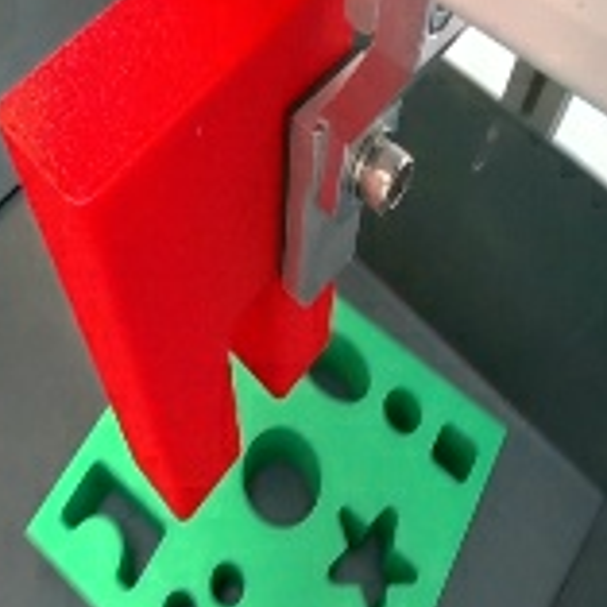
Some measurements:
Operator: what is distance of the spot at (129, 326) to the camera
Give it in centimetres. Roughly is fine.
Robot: 12 cm
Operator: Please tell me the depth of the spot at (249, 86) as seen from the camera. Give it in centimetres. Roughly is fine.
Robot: 11 cm
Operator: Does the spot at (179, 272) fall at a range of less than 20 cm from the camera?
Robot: yes
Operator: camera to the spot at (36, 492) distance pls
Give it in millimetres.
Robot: 423 mm
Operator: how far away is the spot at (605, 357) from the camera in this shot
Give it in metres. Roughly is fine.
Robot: 0.42 m
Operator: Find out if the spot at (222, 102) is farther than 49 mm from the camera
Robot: yes
